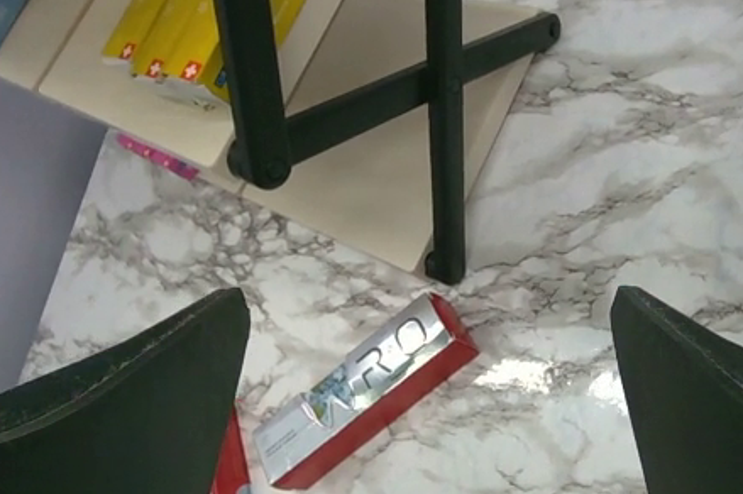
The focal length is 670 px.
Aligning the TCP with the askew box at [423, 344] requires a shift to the left.
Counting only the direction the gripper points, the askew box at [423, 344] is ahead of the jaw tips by 15.6 cm.
